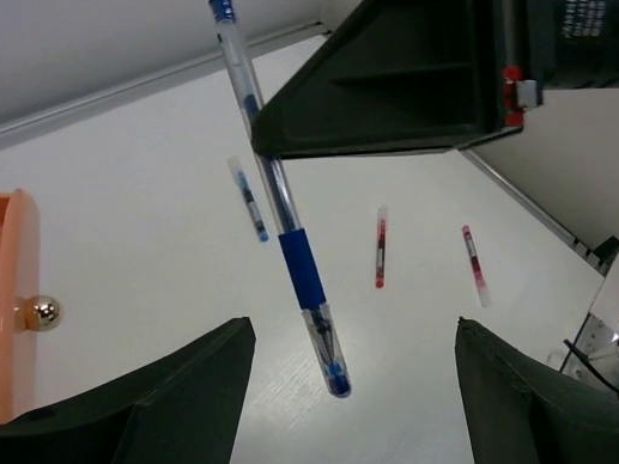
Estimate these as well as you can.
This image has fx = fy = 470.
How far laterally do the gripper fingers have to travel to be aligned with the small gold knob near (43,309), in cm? left: 19 centimeters
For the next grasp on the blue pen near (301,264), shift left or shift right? left
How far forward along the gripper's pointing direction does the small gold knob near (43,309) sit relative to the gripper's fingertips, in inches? 3 inches
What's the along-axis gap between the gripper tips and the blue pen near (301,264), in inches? 1 inch
